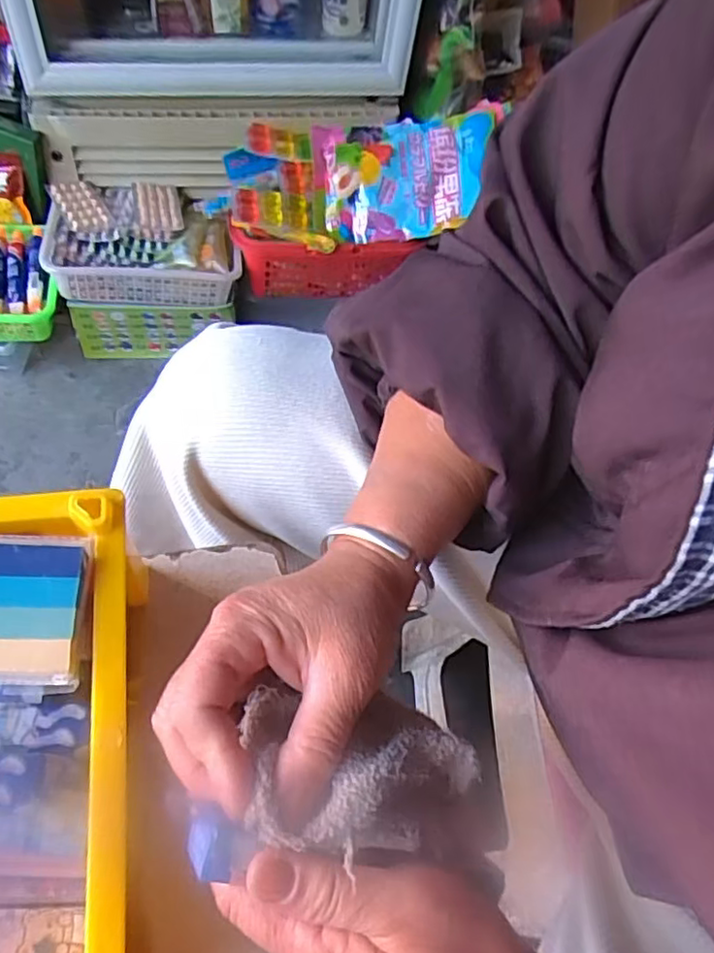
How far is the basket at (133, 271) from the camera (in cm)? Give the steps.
Opposite edges: (42, 243), (239, 255)
True size ≈ 29.2 cm
Size in the image = sqrt((239 - 42)^2 + (255 - 243)^2) = 197 px
Focal length ≈ 630 px
Depth = focal length * true size / size in the image = 630 * 29.2 / 197 = 93.4 cm
